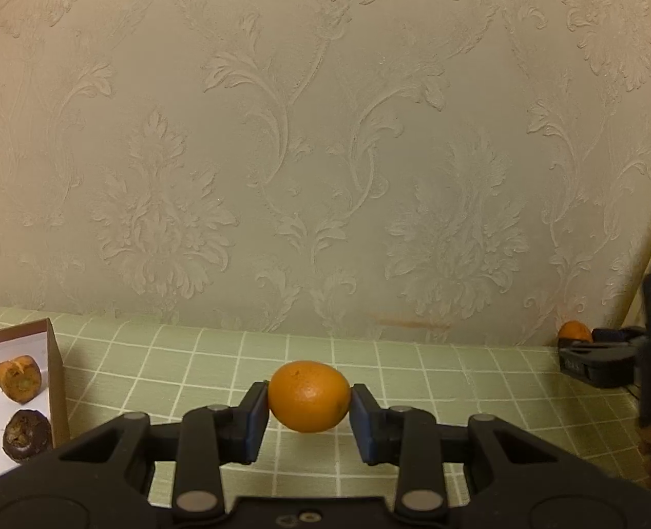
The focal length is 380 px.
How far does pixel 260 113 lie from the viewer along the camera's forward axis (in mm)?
277

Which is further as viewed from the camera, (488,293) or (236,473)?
(488,293)

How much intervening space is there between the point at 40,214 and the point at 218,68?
0.720ft

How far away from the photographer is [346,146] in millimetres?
290

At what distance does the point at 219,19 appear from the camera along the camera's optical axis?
0.800 feet

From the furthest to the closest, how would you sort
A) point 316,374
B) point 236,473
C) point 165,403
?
point 165,403 > point 236,473 > point 316,374

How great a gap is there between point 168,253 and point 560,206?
36.4 centimetres

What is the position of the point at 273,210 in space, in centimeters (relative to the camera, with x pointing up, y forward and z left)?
(4.4, 30.9, 4.2)

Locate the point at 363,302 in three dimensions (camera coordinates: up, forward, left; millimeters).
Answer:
(-34, 345, -34)

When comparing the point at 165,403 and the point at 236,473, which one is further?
the point at 165,403

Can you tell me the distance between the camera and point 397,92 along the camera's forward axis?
0.27 m

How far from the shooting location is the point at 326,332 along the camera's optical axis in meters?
0.35

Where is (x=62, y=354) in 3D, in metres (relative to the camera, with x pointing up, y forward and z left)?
(-0.071, 0.263, 0.223)

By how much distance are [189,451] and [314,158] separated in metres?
0.25

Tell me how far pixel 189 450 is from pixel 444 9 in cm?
32.4

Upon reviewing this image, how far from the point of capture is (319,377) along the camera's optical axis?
0.14 meters

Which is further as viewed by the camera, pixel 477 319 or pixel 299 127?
pixel 477 319

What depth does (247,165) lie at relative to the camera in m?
0.29

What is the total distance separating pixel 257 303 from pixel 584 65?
1.255ft

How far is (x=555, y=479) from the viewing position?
5.7 centimetres

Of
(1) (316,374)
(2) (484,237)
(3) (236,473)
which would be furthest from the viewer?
(2) (484,237)

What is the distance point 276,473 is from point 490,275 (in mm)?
258

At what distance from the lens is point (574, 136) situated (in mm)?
285
